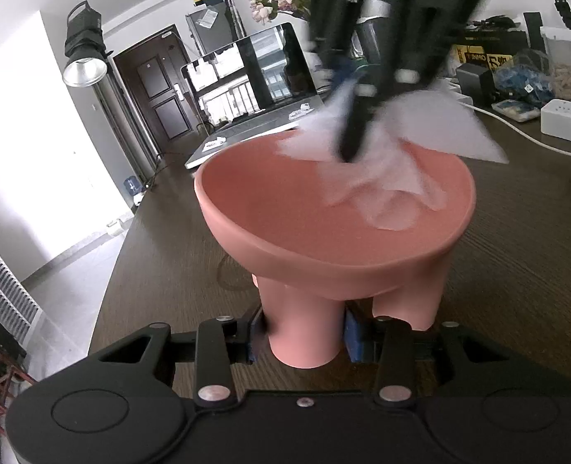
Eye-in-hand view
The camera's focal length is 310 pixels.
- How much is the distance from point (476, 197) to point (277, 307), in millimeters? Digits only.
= 192
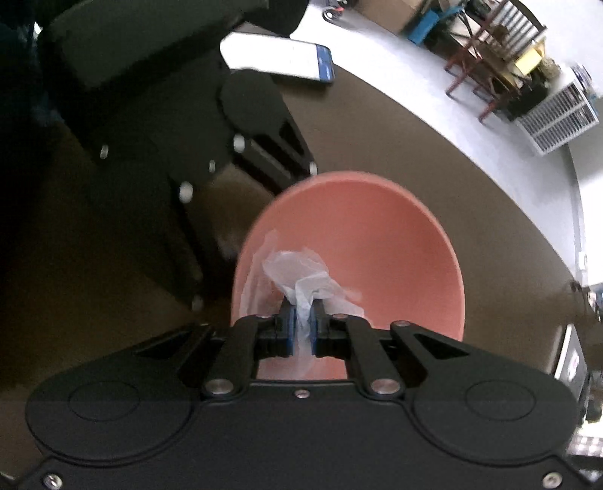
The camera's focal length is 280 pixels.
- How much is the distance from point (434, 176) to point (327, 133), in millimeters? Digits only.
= 120
